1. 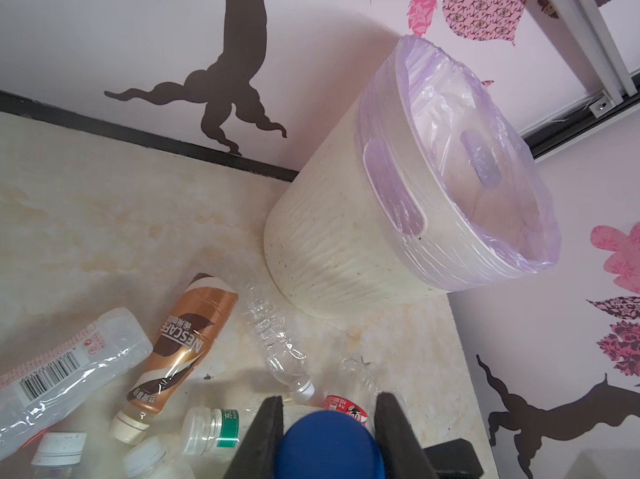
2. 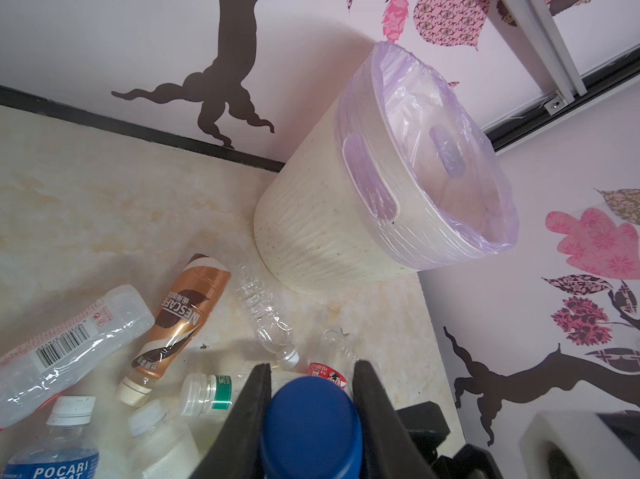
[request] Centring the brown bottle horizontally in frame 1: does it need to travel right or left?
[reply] right
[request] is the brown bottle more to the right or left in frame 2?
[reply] left
